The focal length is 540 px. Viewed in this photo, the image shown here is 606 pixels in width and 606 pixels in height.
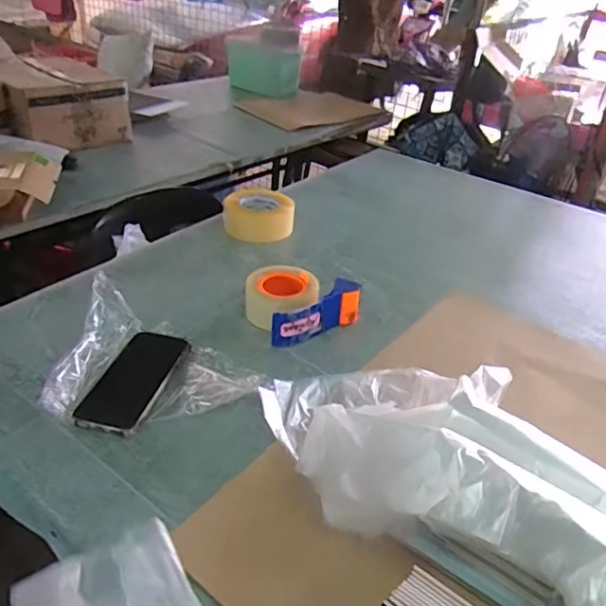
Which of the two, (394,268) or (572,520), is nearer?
(572,520)

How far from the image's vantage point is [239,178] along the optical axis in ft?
6.00

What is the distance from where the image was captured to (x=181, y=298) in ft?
2.85

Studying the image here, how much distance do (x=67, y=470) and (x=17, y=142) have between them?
4.990 feet

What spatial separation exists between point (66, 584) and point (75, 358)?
1.071ft

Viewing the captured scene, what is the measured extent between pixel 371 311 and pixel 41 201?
3.258ft

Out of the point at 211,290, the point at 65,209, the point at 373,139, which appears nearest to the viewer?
the point at 211,290

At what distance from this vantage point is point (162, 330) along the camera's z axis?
0.77 m

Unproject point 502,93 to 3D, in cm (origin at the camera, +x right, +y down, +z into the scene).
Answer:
(83.4, -87.7, 224.4)

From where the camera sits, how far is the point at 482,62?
2.26 meters

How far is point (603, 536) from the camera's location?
402mm

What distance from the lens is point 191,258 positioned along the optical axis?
93.3 centimetres

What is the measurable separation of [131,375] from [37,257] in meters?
0.96

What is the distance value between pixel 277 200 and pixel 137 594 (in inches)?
32.73

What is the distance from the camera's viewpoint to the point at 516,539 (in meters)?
0.43

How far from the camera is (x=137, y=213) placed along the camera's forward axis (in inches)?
53.43

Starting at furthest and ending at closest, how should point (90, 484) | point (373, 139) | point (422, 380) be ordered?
point (373, 139), point (422, 380), point (90, 484)

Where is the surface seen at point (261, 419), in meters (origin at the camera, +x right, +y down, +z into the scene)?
(-0.047, 0.134, 0.616)

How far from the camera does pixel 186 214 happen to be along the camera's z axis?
149.3cm

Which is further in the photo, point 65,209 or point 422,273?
point 65,209

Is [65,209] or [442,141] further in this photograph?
[442,141]

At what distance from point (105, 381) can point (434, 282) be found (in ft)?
1.92

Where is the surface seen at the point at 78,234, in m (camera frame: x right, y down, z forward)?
(-0.638, -0.195, 1.522)
